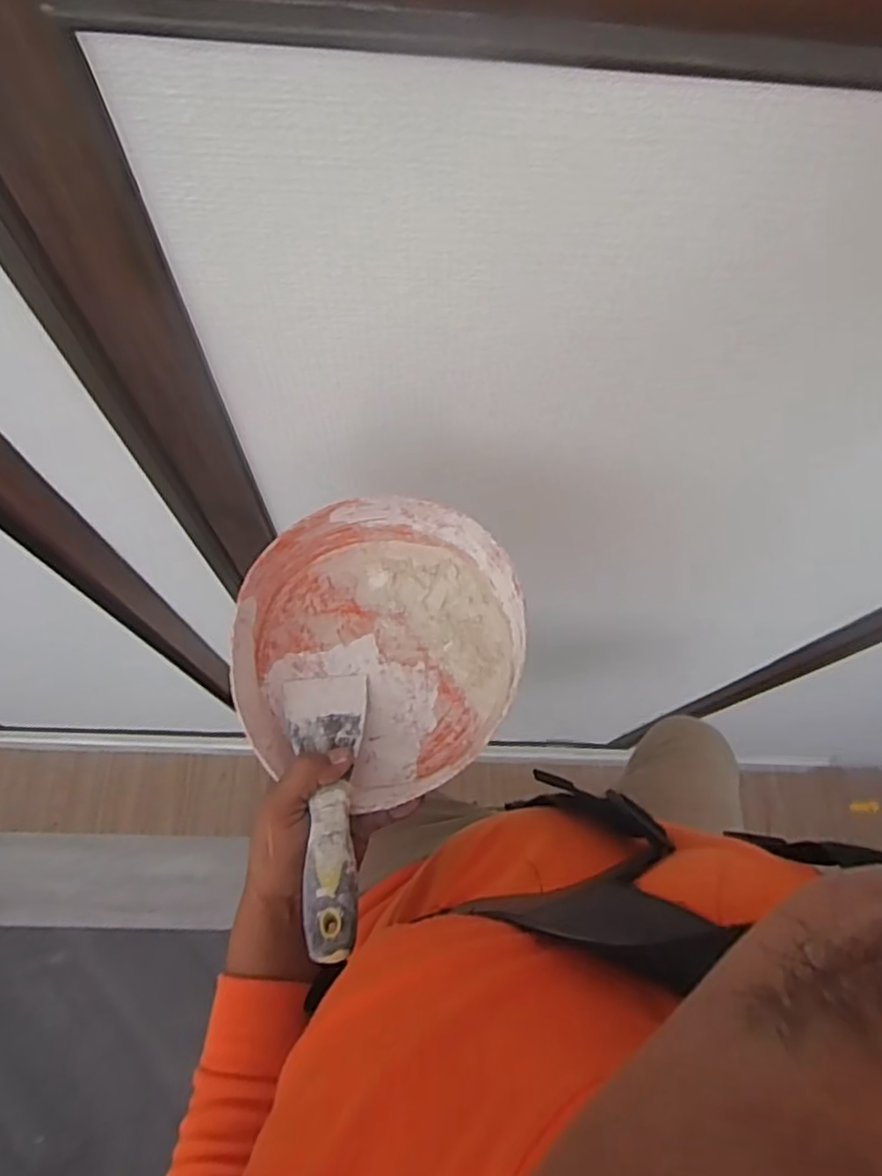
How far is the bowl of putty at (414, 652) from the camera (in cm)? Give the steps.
Edges: (379, 497), (379, 812)
True size ≈ 22.9 cm
Apparent size = 812 - 497 = 315 px
Focal length ≈ 670 px
Distance = focal length · true size / apparent size = 670 · 22.9 / 315 = 48.7 cm
